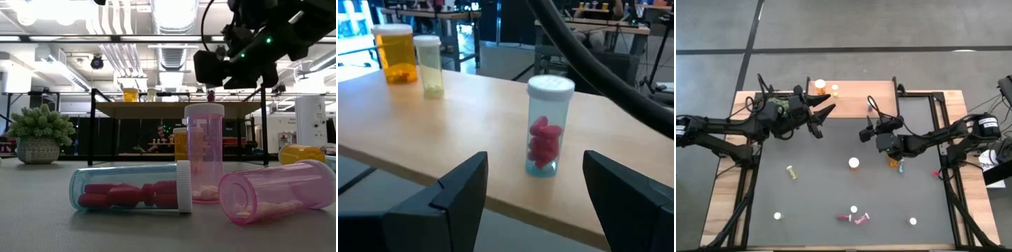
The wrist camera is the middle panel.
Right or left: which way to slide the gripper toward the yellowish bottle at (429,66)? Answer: Left.
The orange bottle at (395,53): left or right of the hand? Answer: Left.
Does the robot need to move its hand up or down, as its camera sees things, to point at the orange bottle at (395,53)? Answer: Up.
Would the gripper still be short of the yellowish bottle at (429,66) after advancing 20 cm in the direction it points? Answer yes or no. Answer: No.
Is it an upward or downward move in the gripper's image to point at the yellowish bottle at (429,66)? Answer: Up.
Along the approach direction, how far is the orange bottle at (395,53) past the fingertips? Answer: 18.4 cm.
